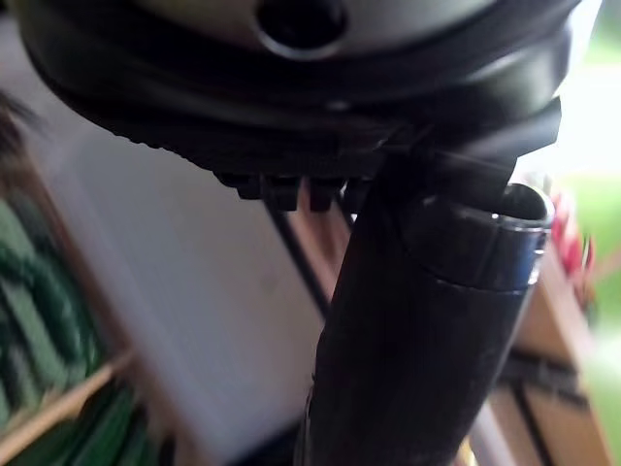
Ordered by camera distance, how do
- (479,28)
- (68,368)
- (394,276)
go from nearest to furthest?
1. (479,28)
2. (394,276)
3. (68,368)

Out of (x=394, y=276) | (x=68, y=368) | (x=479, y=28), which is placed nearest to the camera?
(x=479, y=28)

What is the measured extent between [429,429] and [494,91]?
0.228 feet

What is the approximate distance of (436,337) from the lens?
6.1cm

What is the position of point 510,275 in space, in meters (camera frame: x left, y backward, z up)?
(-0.036, -0.056, -0.005)

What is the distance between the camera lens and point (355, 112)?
0.05 m

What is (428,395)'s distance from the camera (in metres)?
0.06

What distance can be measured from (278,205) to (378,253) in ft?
0.17

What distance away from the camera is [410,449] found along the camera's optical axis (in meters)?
0.07

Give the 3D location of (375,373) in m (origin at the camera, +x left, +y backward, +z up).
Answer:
(-0.012, -0.067, -0.029)

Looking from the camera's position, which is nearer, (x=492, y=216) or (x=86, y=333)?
(x=492, y=216)

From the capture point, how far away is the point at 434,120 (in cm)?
4.9

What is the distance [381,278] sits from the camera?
0.207 ft

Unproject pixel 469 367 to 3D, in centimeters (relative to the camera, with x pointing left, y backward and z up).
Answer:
(-3.1, -6.1, -2.5)

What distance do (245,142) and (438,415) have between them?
71 mm

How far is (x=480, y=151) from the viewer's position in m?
0.05

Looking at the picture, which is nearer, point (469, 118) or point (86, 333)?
point (469, 118)

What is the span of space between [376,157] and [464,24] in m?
0.03

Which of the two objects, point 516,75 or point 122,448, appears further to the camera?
point 122,448

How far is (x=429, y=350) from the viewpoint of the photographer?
6.2 centimetres

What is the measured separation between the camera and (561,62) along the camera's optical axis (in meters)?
0.04

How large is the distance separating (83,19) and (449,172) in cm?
6.1
